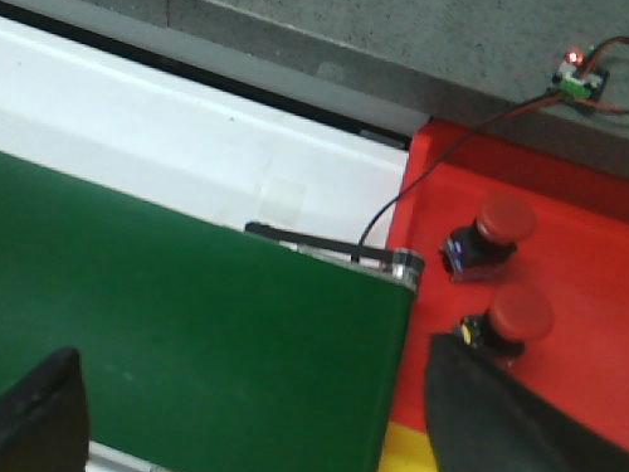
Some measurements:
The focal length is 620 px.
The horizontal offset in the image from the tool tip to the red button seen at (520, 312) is 15.4 centimeters to the right.
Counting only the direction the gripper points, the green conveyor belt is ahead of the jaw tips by 20.0 centimeters.
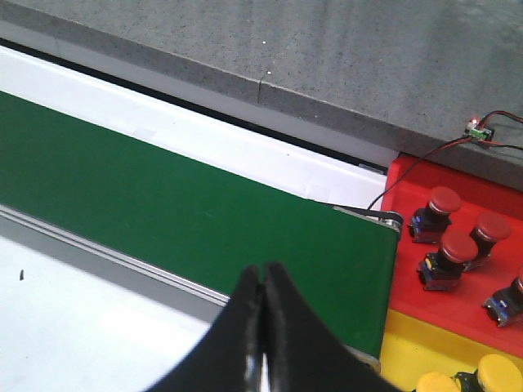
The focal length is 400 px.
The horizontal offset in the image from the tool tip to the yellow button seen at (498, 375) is 19.9 centimeters to the right.
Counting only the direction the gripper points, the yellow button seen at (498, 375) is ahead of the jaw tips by 16.9 centimeters.
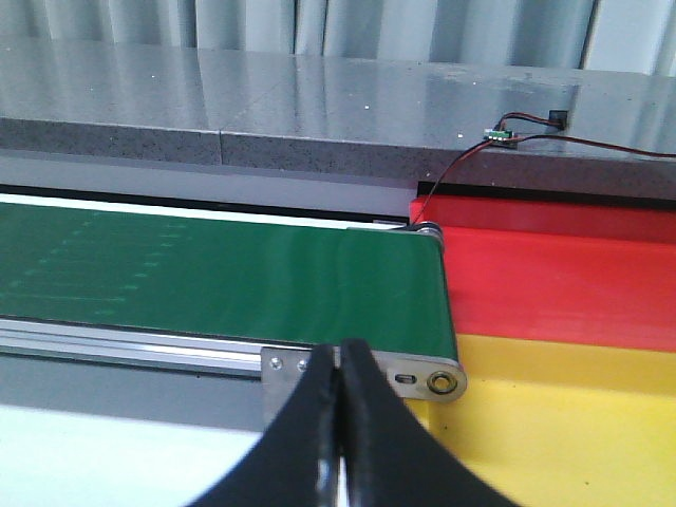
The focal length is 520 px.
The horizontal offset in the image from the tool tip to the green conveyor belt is 3.0 centimeters to the left.
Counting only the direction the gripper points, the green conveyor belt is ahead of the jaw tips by 21.8 centimeters.
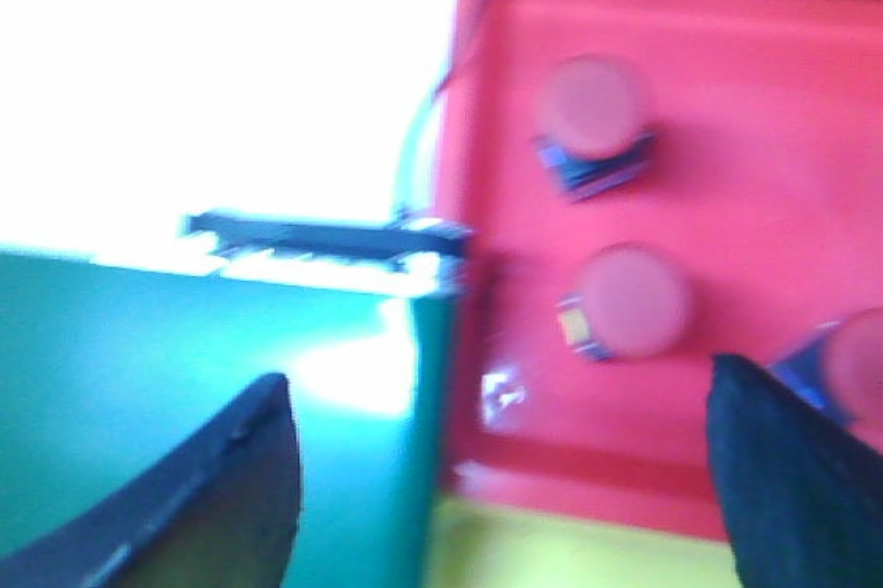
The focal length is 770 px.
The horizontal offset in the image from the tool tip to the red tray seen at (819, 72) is 13.8 centimeters to the right.
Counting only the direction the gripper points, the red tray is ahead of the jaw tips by 24.4 centimeters.
